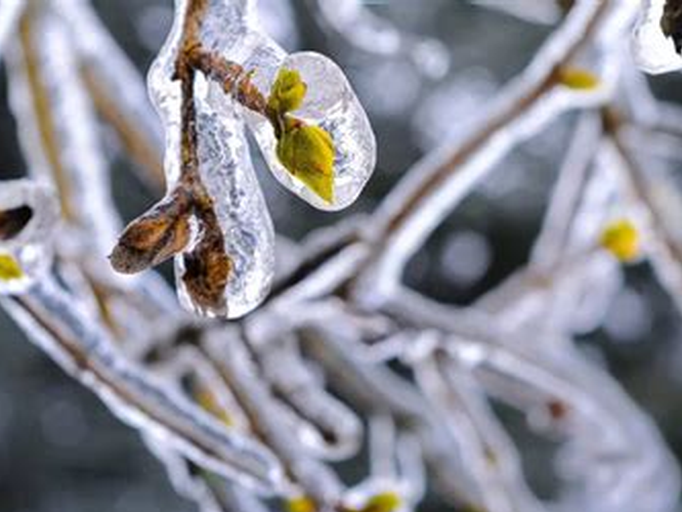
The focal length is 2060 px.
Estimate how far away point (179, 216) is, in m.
0.20
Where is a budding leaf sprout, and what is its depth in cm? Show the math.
Location: (300, 136)
Edge pixels: (277, 74), (326, 201)
Apparent size = √((326 - 277)² + (201 - 74)²) = 136 px
Actual size ≈ 1.2 cm
Depth = focal length × actual size / apparent size = 2060 × 1.2 / 136 = 18.2 cm
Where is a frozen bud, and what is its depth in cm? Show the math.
Location: (322, 136)
Edge pixels: (293, 54), (341, 207)
Apparent size = √((341 - 293)² + (207 - 54)²) = 160 px
Actual size ≈ 1.5 cm
Depth = focal length × actual size / apparent size = 2060 × 1.5 / 160 = 19.3 cm
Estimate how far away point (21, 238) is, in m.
0.25
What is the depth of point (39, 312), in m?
0.28
